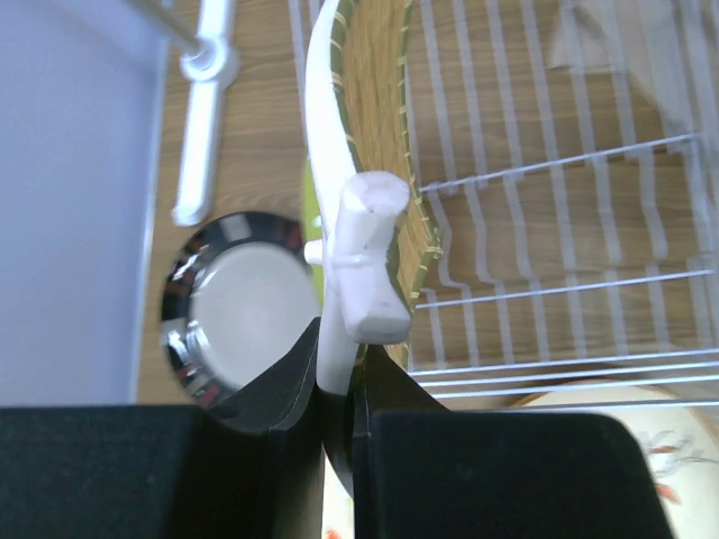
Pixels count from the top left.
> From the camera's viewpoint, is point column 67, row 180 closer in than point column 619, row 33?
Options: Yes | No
No
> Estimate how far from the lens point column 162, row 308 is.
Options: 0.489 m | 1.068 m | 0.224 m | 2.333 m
0.489 m
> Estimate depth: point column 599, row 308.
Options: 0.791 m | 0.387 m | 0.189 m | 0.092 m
0.387 m
